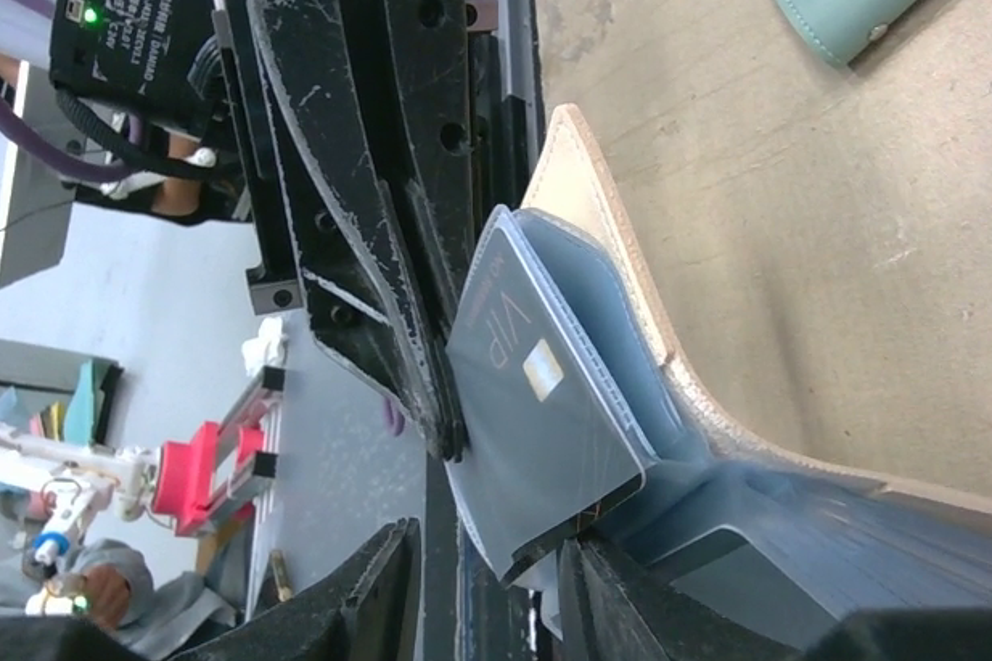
Which direction, left or right, in the camera's frame, would you tell someone to slide the gripper so it sits level with the pale blue pocket at x=769, y=533 side to side? right
To close the gap between the grey card at x=534, y=409 and the pale blue pocket at x=769, y=533 by moving only the grey card at x=534, y=409, which way should the arm slide it in the image, left or right? right
